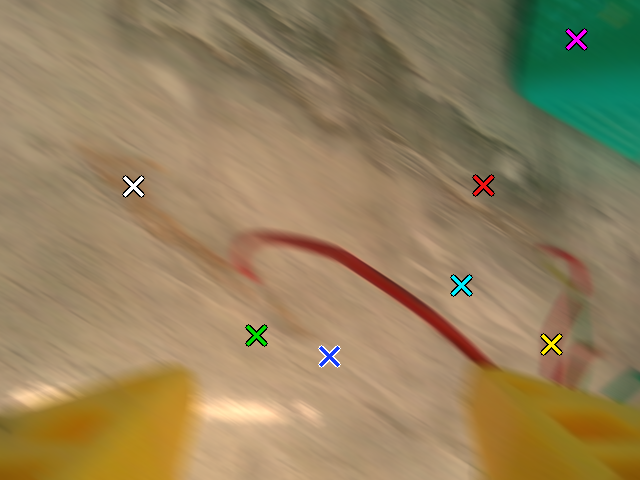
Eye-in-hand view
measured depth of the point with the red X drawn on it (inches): 9.2
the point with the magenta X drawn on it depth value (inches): 7.8
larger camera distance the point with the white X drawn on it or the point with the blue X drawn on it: point with the blue X drawn on it
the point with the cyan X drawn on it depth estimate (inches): 9.3
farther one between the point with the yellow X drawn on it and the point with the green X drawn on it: point with the yellow X drawn on it
